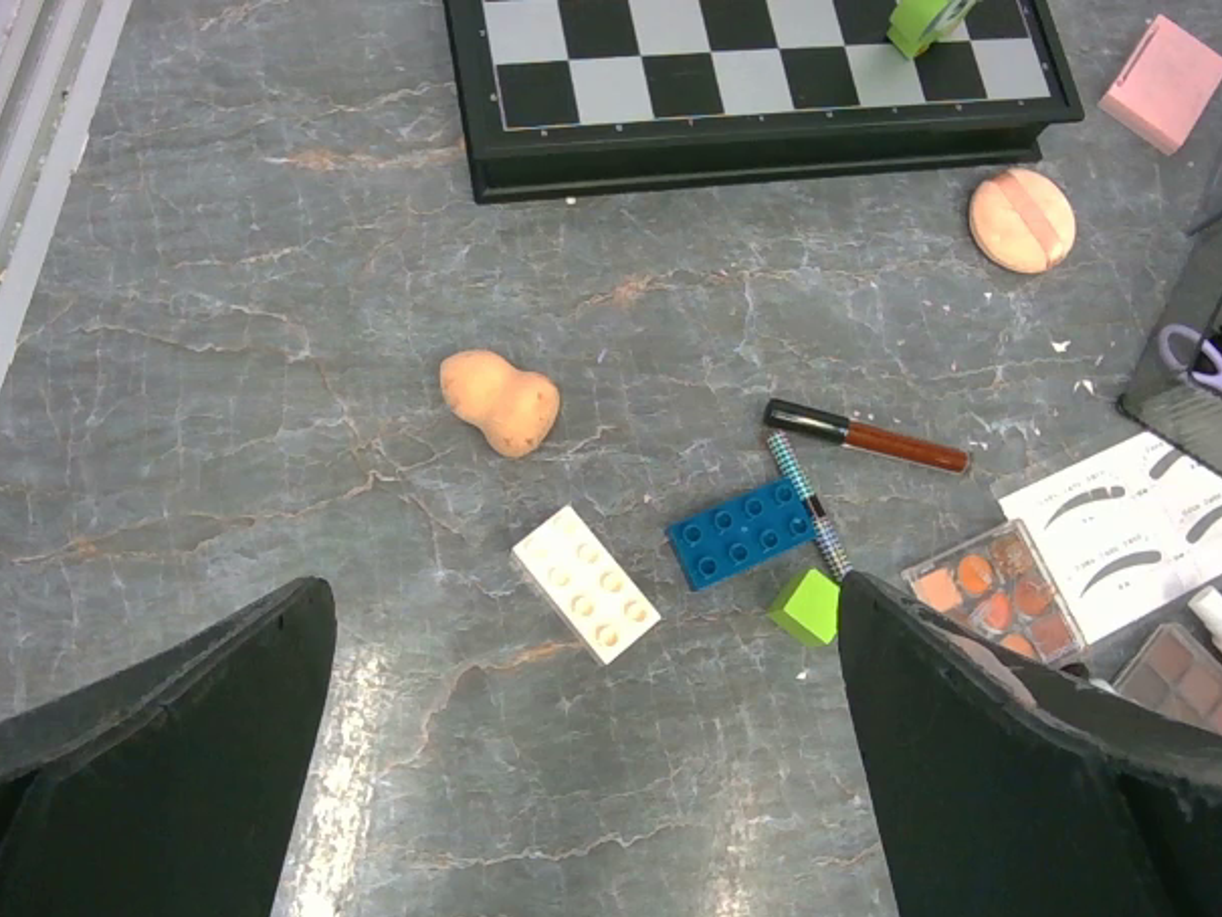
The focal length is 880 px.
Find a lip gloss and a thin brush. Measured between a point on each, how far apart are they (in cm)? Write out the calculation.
Lip gloss: at (790, 415), depth ≈ 41.4 cm
Thin brush: at (827, 536), depth ≈ 40.7 cm
Difference across the image ≈ 5.9 cm
Depth difference = 41.4 - 40.7 = 0.7 cm
Distance = √(difference across the image² + depth difference²) = √(5.9² + 0.7²) = 5.9 cm
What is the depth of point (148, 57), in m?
0.424
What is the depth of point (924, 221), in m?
0.462
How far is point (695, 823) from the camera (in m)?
0.373
